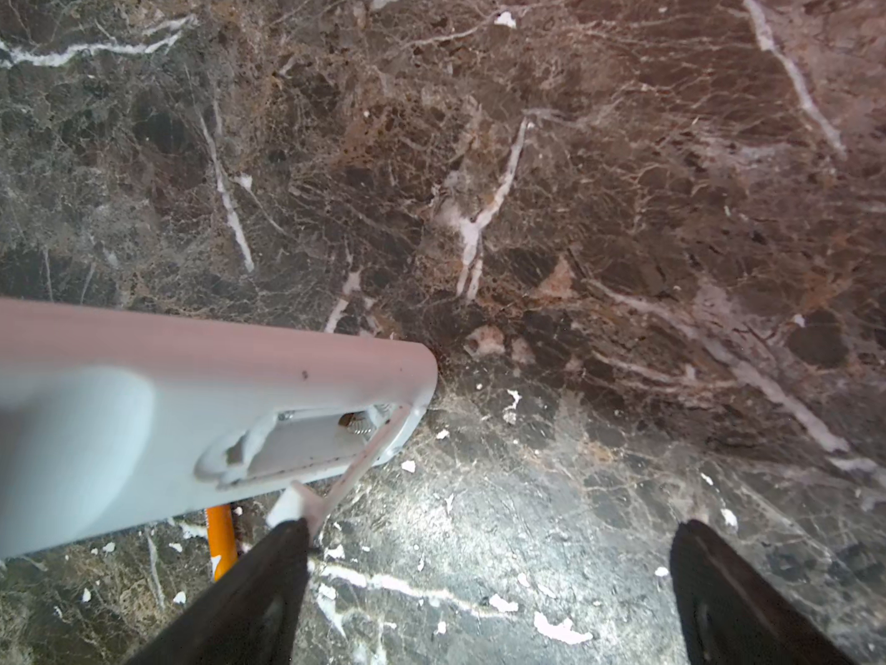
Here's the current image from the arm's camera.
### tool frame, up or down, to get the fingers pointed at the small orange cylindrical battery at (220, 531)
down

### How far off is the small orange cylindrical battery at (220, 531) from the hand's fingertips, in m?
0.165 metres

